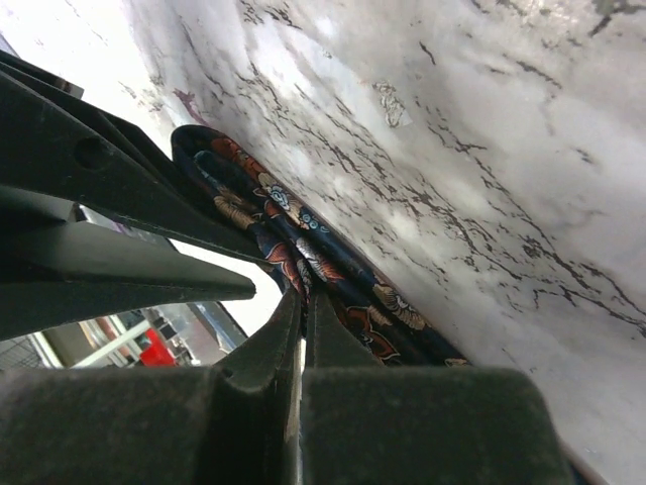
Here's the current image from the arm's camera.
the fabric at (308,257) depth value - 5.4 inches.
